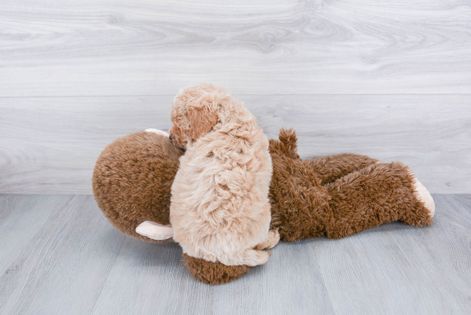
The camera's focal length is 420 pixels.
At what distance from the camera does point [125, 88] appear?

approximately 77.6 centimeters

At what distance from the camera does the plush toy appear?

approximately 67.2 centimeters

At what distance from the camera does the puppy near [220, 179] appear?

approximately 56.5 centimeters

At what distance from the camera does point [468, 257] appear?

approximately 65.3 centimeters

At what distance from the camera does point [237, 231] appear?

approximately 57.6 centimeters

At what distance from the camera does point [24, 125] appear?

approximately 81.7 centimeters

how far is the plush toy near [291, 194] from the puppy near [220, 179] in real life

approximately 15.6 centimeters

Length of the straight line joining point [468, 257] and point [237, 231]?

approximately 37.2 centimeters

